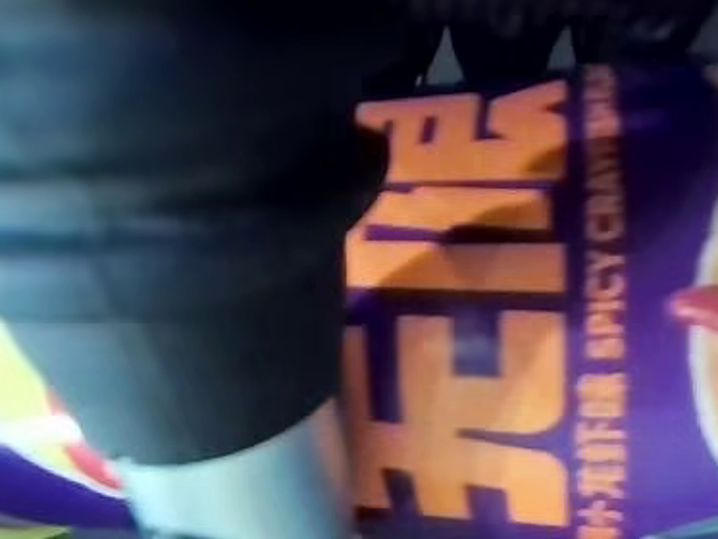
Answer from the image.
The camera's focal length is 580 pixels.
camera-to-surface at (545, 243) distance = 73 millimetres
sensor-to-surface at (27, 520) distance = 104 millimetres
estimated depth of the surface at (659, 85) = 74 millimetres
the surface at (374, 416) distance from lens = 80 millimetres
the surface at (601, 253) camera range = 71 millimetres
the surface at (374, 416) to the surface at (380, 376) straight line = 6 millimetres
